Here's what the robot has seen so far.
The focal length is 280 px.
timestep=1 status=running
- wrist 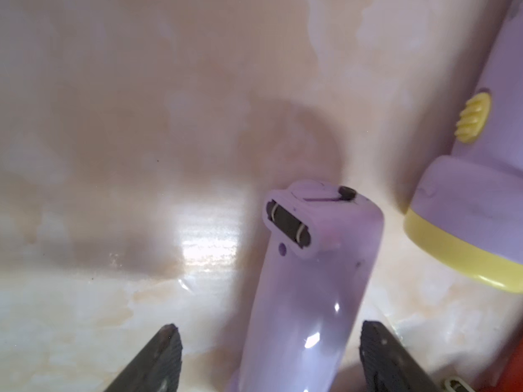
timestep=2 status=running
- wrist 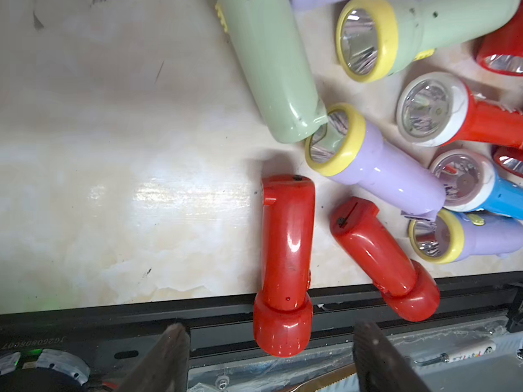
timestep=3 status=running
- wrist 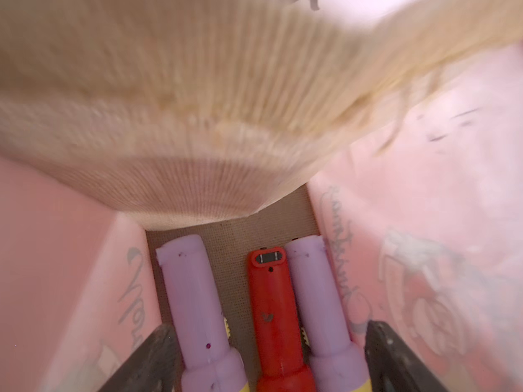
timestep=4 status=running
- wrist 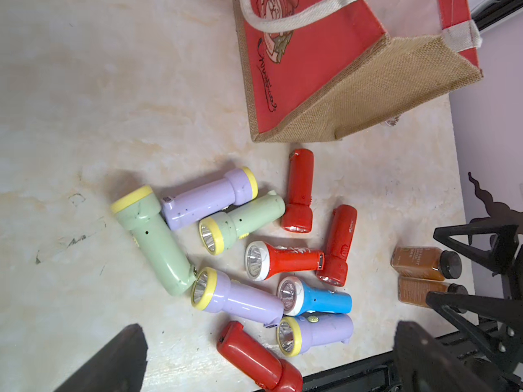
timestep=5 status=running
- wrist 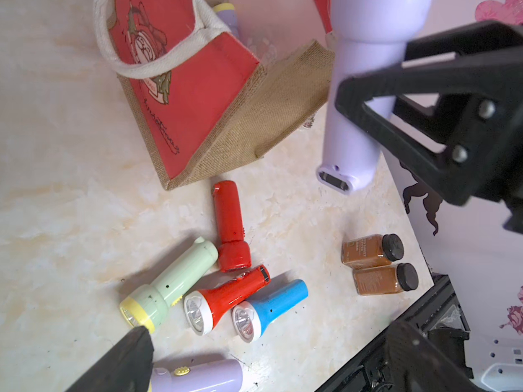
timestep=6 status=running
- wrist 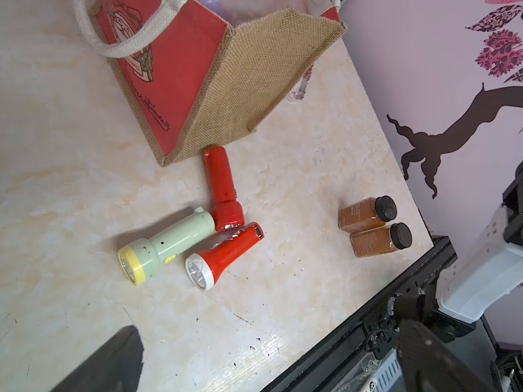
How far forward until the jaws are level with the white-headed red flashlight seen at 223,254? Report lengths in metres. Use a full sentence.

The forward distance from the fingertips along the tool axis to the white-headed red flashlight seen at 223,254 is 0.236 m.

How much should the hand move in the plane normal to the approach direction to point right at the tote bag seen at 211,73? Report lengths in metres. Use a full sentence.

The lateral and vertical move bringing the gripper in line with the tote bag seen at 211,73 is 0.055 m left and 0.055 m up.

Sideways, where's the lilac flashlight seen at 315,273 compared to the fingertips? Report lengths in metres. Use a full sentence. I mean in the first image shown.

With respect to the gripper tips, the lateral displacement of the lilac flashlight seen at 315,273 is 0.013 m right.

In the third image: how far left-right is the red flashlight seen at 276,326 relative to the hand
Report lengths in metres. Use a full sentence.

The left-right offset of the red flashlight seen at 276,326 with respect to the end effector is 0.007 m right.

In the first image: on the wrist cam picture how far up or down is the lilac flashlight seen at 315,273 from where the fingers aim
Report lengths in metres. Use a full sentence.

Relative to where the jaws point in the wrist view, the lilac flashlight seen at 315,273 is 0.031 m up.

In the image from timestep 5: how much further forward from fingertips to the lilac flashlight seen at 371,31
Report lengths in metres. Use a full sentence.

Only counting the approach direction, the lilac flashlight seen at 371,31 is forward of the fingertip plane by 0.084 m.

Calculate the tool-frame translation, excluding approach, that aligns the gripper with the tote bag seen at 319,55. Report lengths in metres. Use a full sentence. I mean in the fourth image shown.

The sideways and vertical offset from the gripper's axis to the tote bag seen at 319,55 is 0.057 m right and 0.068 m up.

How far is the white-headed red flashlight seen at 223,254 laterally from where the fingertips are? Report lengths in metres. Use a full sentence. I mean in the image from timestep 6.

To be in line with the white-headed red flashlight seen at 223,254, the fingertips should slide 0.059 m left.

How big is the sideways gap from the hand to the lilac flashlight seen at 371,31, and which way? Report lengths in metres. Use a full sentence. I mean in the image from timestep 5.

In the left-right direction, the lilac flashlight seen at 371,31 is displaced from the claw by 0.048 m right.

